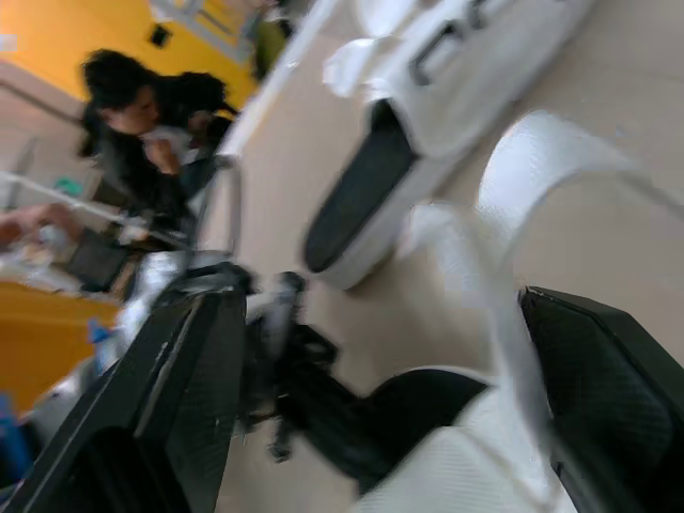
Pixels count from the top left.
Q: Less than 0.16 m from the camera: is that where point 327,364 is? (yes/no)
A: no
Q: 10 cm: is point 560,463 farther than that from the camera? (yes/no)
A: no
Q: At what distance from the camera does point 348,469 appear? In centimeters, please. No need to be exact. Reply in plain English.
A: The range from the camera to point 348,469 is 18 cm.
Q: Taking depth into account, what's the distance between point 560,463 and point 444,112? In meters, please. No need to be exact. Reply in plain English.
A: In the real scene, point 560,463 and point 444,112 are separated by 0.20 m, point to point.
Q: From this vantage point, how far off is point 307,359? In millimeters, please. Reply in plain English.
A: Seen from the camera, point 307,359 lies at a depth of 211 mm.
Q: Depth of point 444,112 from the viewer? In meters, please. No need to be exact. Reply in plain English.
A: Point 444,112 lies at roughly 0.23 m from the camera.
